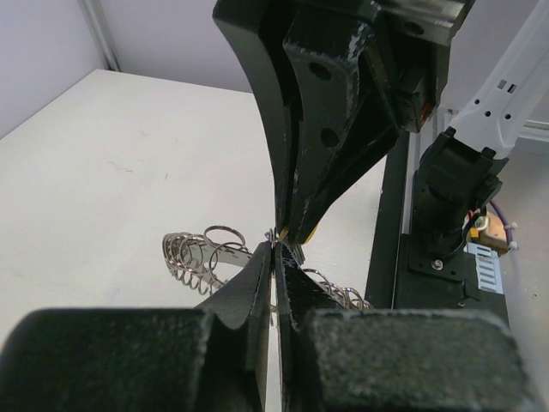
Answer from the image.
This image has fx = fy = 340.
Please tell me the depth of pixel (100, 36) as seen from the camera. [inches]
30.7 in, roughly.
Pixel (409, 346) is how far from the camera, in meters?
It's 0.032 m away.
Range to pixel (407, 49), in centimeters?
The depth is 11.2 cm.
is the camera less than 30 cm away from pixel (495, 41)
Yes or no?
No.
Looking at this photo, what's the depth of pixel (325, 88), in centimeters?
Its depth is about 11.1 cm.
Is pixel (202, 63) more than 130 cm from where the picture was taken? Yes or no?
No.
